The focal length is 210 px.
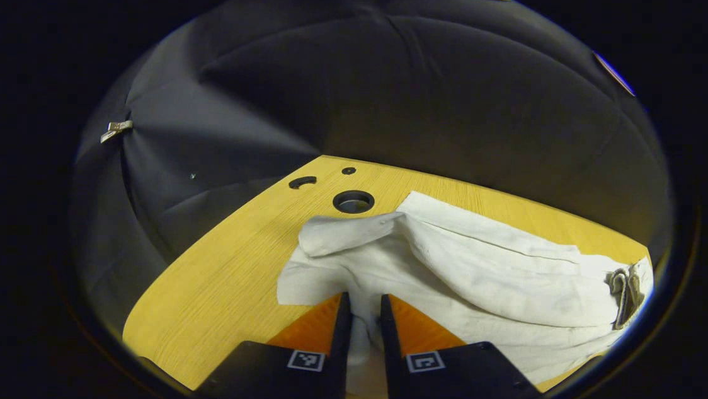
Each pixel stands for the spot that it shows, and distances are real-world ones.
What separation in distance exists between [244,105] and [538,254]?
507 mm

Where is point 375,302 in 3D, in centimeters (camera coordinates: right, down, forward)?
(1.4, 8.4, 12.7)

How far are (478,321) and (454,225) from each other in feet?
0.379

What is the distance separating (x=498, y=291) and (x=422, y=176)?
214 mm

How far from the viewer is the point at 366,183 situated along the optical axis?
0.281 metres

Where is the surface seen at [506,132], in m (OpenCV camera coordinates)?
(0.182, -0.099, 0.181)

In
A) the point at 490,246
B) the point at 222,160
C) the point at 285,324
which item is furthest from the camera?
the point at 222,160

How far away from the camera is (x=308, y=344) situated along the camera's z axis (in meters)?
0.070

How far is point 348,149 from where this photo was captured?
32.1cm

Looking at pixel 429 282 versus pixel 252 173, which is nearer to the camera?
pixel 429 282

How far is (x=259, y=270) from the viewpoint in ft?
0.512

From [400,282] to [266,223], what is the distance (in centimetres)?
16.1

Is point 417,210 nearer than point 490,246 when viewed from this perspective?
No

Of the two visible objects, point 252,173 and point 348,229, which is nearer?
point 348,229

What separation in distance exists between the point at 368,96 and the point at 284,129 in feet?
0.563

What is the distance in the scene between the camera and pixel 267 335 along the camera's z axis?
103 millimetres

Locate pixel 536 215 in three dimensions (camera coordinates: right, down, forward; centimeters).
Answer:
(25.6, 2.0, 19.7)

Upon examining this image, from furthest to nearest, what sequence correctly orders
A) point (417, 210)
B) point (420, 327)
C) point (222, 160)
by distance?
point (222, 160) > point (417, 210) > point (420, 327)

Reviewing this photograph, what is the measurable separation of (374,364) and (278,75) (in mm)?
390

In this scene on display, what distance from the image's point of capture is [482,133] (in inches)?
7.90

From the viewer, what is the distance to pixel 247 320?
0.111 metres

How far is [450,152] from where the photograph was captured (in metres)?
0.245

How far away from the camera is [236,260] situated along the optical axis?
0.541ft
